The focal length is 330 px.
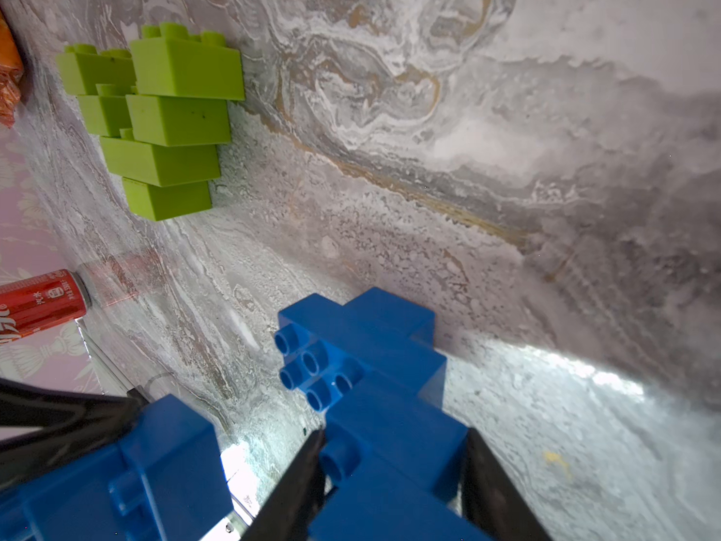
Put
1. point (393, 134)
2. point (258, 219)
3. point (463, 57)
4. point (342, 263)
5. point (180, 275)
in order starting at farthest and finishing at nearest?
1. point (180, 275)
2. point (258, 219)
3. point (342, 263)
4. point (393, 134)
5. point (463, 57)

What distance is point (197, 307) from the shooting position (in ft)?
0.896

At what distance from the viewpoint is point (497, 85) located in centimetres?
8.9

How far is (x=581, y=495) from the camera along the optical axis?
0.372 feet

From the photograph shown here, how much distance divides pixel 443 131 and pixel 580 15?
0.043 m

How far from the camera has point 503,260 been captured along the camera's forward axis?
0.343ft

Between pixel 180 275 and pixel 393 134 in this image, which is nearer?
pixel 393 134

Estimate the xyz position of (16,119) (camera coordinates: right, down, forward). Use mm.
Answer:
(-412, -170, 428)

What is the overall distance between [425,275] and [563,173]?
2.26 inches

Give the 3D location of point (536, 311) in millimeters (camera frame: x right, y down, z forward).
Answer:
(58, 13, 103)

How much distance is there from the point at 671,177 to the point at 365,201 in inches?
3.74

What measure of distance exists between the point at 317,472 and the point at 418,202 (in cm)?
8.5

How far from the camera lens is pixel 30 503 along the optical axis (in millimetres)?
90

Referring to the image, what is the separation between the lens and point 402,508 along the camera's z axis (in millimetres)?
68

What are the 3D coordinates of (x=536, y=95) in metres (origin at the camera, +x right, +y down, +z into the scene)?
(0.048, -0.045, 0.084)

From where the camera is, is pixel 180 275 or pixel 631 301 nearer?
pixel 631 301

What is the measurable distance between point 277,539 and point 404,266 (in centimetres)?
8.9

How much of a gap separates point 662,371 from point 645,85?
0.072m

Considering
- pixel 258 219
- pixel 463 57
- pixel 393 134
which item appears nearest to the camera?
pixel 463 57

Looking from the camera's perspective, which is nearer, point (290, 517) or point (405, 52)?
point (290, 517)

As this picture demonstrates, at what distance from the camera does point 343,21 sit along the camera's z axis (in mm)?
113

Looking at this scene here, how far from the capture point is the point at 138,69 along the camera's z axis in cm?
14.6

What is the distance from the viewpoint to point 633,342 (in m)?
0.088
